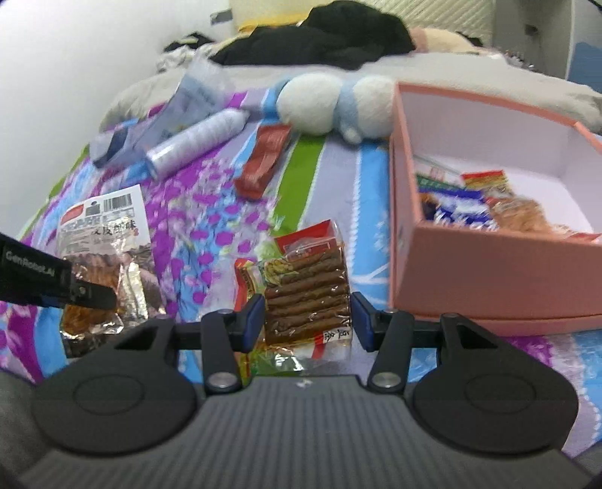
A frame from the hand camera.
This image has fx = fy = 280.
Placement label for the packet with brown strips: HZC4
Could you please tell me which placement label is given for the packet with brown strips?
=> The placement label given is HZC4.
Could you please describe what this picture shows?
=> A black robotic gripper faces a bed with a colourful patterned cover, on which lie several food-like packets, a white and blue plush toy, a whitish roll and an open pinkish box holding more packets.
What's the depth of the plush toy near (331, 103) in this frame? No need to be exact. Answer in a sentence.
=> From the lens, the plush toy near (331, 103) is about 42cm away.
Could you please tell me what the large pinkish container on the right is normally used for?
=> It is normally used for storing or holding items.
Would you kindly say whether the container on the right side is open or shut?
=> The container is open at the top.
